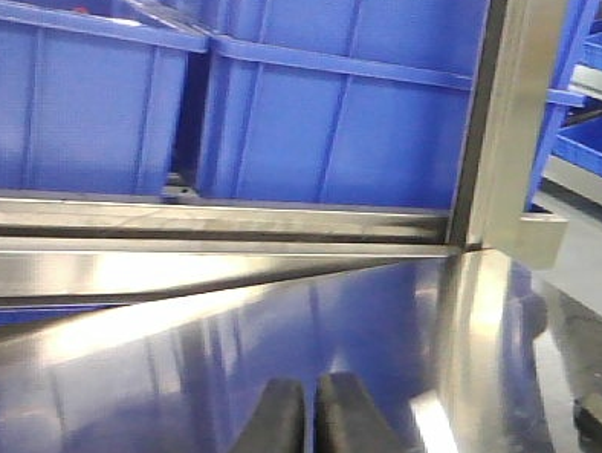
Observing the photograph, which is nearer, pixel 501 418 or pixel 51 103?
pixel 501 418

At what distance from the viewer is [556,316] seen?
687 mm

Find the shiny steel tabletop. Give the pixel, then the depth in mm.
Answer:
(144, 410), 510 mm

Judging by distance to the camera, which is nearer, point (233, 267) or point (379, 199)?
point (233, 267)

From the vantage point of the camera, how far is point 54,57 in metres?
0.65

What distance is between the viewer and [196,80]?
79.5 cm

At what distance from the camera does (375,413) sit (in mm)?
99

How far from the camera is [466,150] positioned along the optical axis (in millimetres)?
796

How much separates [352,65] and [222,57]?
0.13m

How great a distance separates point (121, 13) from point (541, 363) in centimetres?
62.3

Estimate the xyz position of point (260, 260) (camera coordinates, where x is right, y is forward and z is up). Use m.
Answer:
(-0.038, 0.716, -0.033)

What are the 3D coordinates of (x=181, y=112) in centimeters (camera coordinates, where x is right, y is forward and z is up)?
(-12.8, 81.2, 12.2)

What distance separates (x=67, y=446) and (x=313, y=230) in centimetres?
37.0

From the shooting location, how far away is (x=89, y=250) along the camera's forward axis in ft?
2.10

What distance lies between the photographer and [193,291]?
0.70 meters

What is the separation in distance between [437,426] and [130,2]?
608 millimetres

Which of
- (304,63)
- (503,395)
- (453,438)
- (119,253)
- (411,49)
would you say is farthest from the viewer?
(411,49)

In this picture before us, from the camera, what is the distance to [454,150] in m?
0.87
